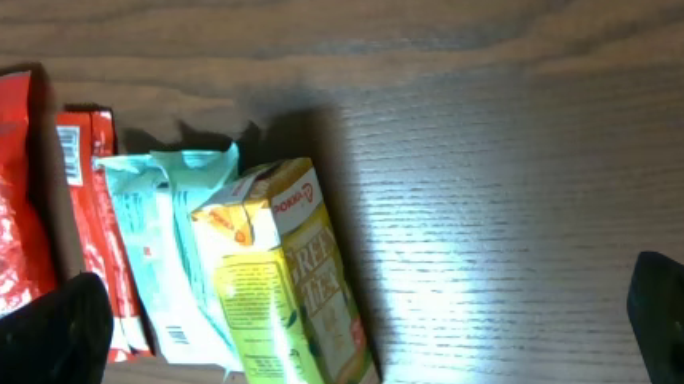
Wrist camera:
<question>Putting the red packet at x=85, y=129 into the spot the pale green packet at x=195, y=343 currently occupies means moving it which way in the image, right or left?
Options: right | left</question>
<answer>right</answer>
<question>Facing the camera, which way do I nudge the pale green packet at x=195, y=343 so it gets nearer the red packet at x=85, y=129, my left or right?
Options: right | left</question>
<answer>right</answer>
